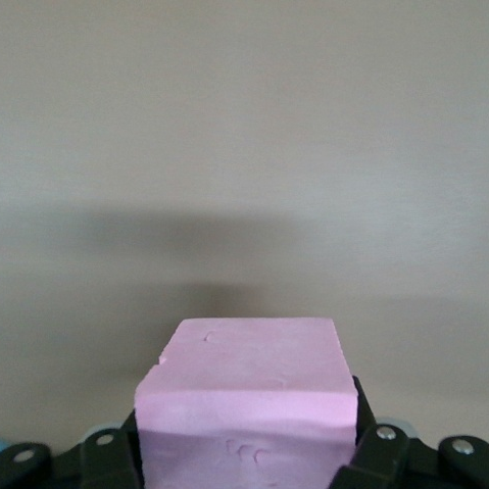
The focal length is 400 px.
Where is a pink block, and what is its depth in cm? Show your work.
Pixel: (247, 403)
Opposite edges: (135, 403), (356, 403)
Size in pixels = 356 − 135 = 221 px
Physical size ≈ 6.3 cm
Depth = focal length × physical size ÷ size in pixels = 400 × 6.3 ÷ 221 = 11.4 cm
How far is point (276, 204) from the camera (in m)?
0.28
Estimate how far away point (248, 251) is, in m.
0.29
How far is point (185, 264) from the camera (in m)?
0.29
